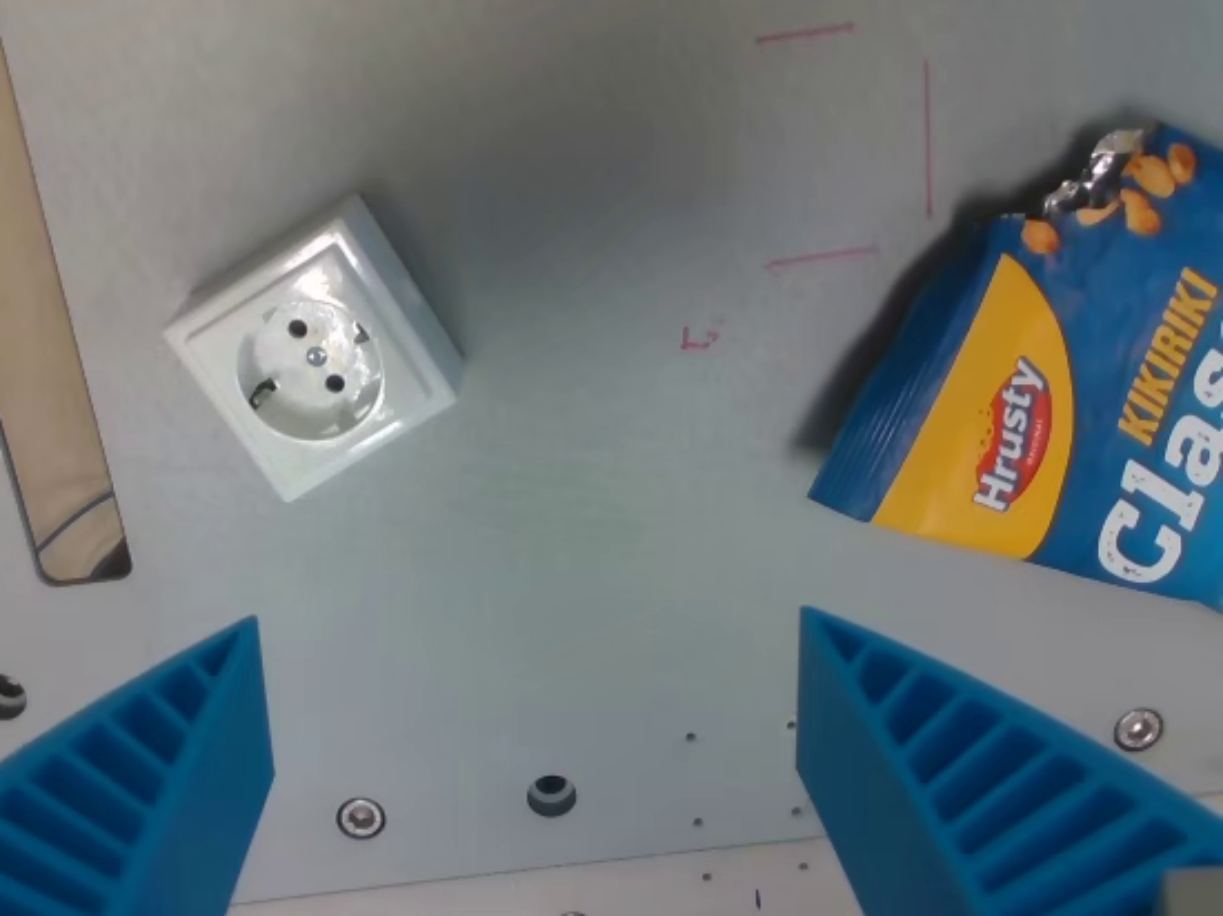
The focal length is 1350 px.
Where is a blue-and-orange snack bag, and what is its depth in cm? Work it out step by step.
Location: (1068, 401)
Edge pixels: (1014, 558), (1119, 130)
Span in pixels = √((1119 - 1014)² + (558 - 130)²) = 441 px
Physical span ≈ 13.0 cm
Distance = focal length · physical span / span in pixels = 1350 · 13.0 / 441 = 39.8 cm
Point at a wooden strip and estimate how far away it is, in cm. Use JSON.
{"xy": [12, 290], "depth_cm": 42.0}
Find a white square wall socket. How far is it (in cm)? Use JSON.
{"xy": [314, 350], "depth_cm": 39.3}
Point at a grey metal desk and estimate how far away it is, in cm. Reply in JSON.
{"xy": [623, 579], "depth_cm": 46.5}
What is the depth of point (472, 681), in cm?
48.1
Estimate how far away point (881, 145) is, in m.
0.407
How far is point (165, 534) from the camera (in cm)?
45.5
